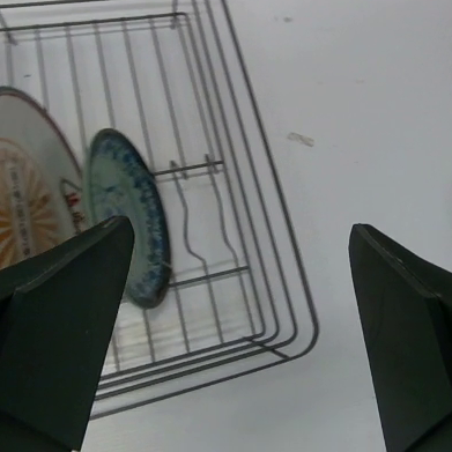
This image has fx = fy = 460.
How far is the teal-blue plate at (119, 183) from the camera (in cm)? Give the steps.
Actual span ≈ 14.7 cm
Edges: (100, 130), (154, 306)
Span in the image = √((154 − 100)² + (306 − 130)²) = 184 px
Depth = focal length × actual span ÷ span in the image = 460 × 14.7 ÷ 184 = 36.8 cm
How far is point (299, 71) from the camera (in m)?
0.547
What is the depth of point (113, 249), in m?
0.135
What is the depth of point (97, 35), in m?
0.512
